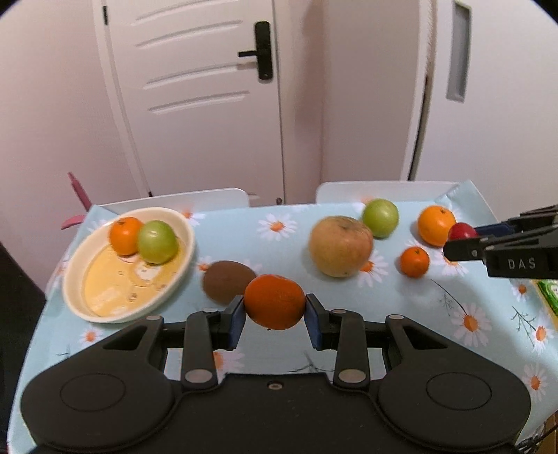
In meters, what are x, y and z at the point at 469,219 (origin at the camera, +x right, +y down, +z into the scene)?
(0.314, -0.037, 0.336)

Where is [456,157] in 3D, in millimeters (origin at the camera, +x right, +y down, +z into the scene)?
(361, -169, 409)

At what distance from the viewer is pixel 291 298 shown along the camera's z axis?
0.129m

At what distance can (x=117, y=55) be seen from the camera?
79.5 centimetres

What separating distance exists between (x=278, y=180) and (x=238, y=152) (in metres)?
0.260

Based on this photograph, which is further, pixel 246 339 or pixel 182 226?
pixel 182 226

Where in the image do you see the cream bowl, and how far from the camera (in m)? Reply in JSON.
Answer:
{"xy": [181, 269], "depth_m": 0.269}

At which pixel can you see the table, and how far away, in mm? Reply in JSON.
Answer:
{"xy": [244, 244], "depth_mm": 343}

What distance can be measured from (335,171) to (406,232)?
0.704 metres

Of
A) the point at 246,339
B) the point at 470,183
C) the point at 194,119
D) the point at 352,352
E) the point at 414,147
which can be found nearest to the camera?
the point at 352,352

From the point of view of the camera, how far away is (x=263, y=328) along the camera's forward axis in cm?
25.2

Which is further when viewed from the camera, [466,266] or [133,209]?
[133,209]

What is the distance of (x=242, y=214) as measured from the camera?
0.385 metres

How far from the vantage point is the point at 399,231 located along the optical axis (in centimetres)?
34.3

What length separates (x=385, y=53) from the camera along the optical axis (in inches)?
15.07

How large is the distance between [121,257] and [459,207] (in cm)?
53.6

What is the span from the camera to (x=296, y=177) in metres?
1.323

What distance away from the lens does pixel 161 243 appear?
0.952 ft

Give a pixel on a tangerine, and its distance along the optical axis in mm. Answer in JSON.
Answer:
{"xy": [274, 301], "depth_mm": 128}

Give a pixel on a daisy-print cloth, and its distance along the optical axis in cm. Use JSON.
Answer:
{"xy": [481, 307], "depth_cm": 23.7}

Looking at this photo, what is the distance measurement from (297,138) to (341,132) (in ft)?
1.262

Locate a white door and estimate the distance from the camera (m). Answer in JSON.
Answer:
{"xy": [209, 97], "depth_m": 1.013}
